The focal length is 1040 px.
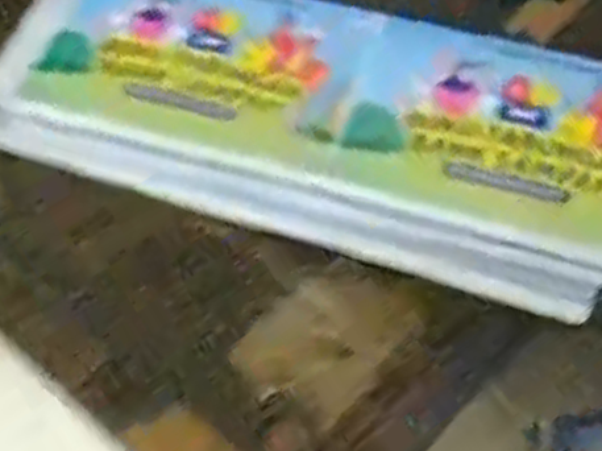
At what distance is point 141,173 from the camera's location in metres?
0.473

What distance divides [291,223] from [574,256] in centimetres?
12.1

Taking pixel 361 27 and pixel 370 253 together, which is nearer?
pixel 370 253

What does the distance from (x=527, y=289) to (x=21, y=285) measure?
0.708 ft

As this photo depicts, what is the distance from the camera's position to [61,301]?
1.456ft

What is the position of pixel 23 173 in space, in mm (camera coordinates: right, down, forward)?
(-128, -24, 477)

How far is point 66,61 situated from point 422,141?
0.176 m

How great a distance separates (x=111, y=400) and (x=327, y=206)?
0.124 metres

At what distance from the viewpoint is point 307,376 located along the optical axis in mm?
423

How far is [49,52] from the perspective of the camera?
1.655 feet

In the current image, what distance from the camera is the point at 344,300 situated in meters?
0.444

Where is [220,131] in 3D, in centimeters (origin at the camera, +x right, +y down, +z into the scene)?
(-3.7, -4.3, 47.6)

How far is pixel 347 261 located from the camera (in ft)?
1.474

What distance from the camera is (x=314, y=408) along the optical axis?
416 mm

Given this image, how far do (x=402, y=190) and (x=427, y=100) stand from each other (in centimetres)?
4.7

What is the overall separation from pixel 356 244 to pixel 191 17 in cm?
15.0

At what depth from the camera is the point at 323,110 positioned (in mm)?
478

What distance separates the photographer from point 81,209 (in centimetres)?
46.7

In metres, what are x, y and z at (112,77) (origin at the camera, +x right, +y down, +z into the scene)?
(-0.090, -0.070, 0.492)

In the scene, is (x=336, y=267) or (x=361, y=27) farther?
(x=361, y=27)
